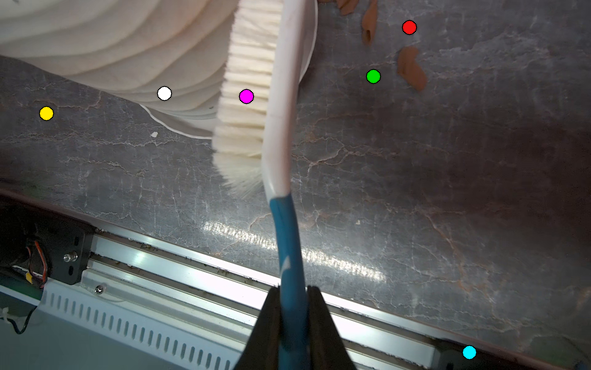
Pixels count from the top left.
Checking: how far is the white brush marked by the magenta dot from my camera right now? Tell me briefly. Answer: The depth is 9.2 cm.
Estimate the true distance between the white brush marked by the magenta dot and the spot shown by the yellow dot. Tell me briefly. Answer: Approximately 34.9 cm.
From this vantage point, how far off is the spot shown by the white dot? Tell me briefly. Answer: Looks like 13.8 cm.
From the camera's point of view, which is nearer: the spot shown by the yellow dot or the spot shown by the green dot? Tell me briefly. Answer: I'd say the spot shown by the green dot.
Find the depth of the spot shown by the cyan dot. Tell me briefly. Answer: Its depth is about 21.3 cm.
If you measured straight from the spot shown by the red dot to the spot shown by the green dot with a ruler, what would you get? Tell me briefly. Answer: About 5.7 cm.
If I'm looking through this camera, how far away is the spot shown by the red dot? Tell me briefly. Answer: Close to 21.0 cm.
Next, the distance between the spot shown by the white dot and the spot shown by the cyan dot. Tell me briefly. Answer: I'd say 35.4 cm.
